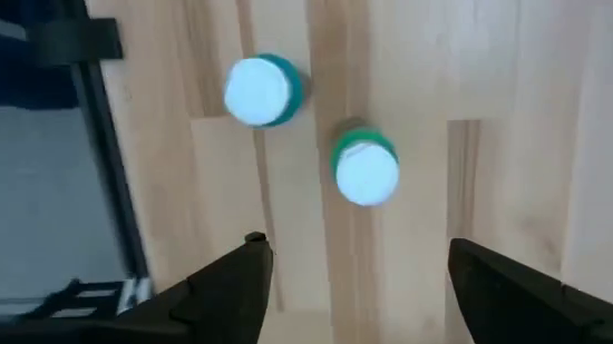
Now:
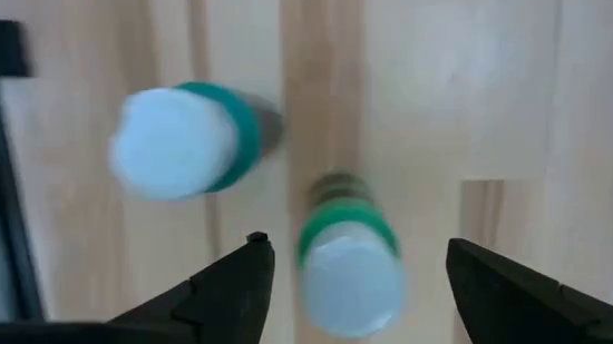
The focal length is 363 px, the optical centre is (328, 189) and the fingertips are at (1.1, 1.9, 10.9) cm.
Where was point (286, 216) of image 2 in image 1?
[317, 150]
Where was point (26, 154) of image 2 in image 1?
[123, 118]
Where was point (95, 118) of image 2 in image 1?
[171, 87]
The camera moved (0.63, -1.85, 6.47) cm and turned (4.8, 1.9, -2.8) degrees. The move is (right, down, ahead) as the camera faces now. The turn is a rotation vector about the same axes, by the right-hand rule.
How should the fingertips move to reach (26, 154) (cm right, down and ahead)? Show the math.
In image 1: (123, 118)
Lens distortion: small
Corrected for the turn = (123, 118) rotated by (-4.8, -1.9, 2.8) degrees = (113, 138)
Parallax in x = 113 - 26 = 87 px
Pixels from centre = 113 - 328 = -215 px
Depth = (focal length * move right - pixels from centre * move ahead) / parallax = (363 * 0.63 - (-215) * 6.47) / 87 = (228.69 - (-1391.05)) / 87 = 1619.74 / 87 = 18.6 cm
Right of the camera: about -15.7 cm
Down from the camera: about -1.8 cm
Offset = (right, down, depth) - fingertips = (-15.7, -1.8, 18.6) - (1.1, 1.9, 10.9) = (-16.8, -3.7, 7.7) cm
If I closed now, would that point be between the fingertips? no
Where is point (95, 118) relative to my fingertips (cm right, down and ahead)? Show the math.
In image 1: (171, 87)
Lens distortion: small
Corrected for the turn = (171, 87) rotated by (-4.8, -1.9, 2.8) degrees = (164, 110)
Parallax in x = 164 - 95 = 69 px
Pixels from centre = 164 - 328 = -164 px
Depth = (focal length * move right - pixels from centre * move ahead) / parallax = (363 * 0.63 - (-164) * 6.47) / 69 = (228.69 - (-1061.08)) / 69 = 1289.77 / 69 = 18.7 cm
Right of the camera: about -12.2 cm
Down from the camera: about -3.7 cm
Offset = (right, down, depth) - fingertips = (-12.2, -3.7, 18.7) - (1.1, 1.9, 10.9) = (-13.3, -5.6, 7.8) cm
If I closed now, would that point be between the fingertips? no
